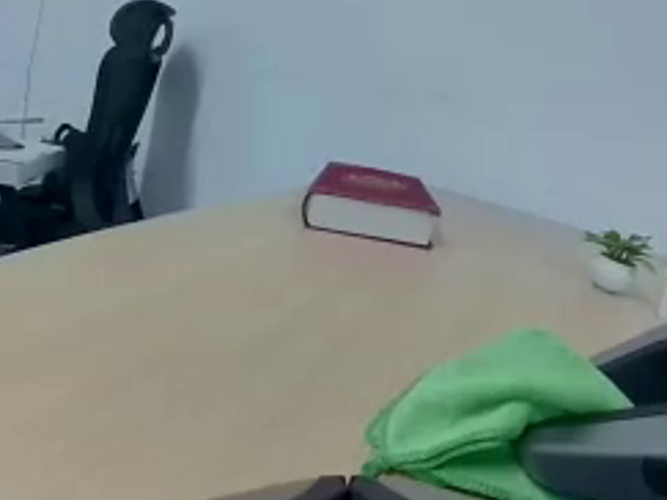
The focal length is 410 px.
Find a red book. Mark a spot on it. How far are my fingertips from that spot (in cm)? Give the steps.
Where the fingertips would meet: pixel (372, 460), depth ≈ 11.0 cm
Red book: pixel (355, 201), depth ≈ 52.0 cm
Forward = object depth - fingertip depth = 52.0 - 11.0 = 41.0 cm
Right of the fingertips ≈ 0.6 cm
Down from the fingertips ≈ -13.9 cm
Straight-line distance = sqrt(forward^2 + right^2 + down^2) = sqrt(41.0^2 + 0.6^2 + (-13.9)^2) = 43.3 cm
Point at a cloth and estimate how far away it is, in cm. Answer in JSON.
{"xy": [459, 421], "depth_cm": 17.6}
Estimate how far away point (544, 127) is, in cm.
90.9
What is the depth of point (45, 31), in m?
1.595
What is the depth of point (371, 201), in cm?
52.4
